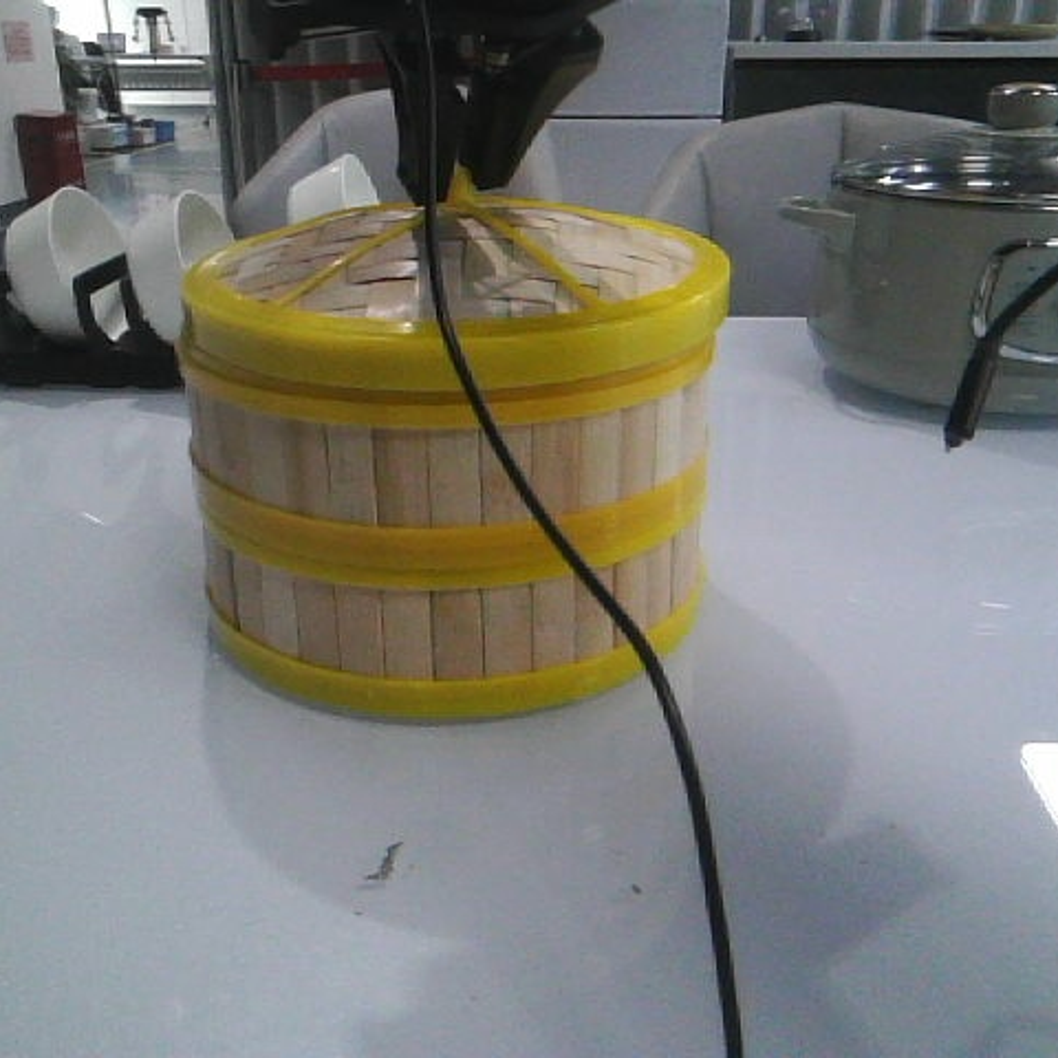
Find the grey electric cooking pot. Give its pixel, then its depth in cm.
(924, 243), 65.9 cm
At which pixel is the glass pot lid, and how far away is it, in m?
(1028, 150), 0.698 m
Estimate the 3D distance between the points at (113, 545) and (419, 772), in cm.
24.9
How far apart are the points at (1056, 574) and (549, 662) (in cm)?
26.5
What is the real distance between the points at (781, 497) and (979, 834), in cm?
27.9
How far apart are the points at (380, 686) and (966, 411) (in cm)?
22.6
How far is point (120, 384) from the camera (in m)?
0.767
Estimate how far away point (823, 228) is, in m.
0.708
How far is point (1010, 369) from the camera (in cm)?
65.4
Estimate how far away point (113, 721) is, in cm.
40.8
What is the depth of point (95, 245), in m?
0.847
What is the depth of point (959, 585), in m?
0.507
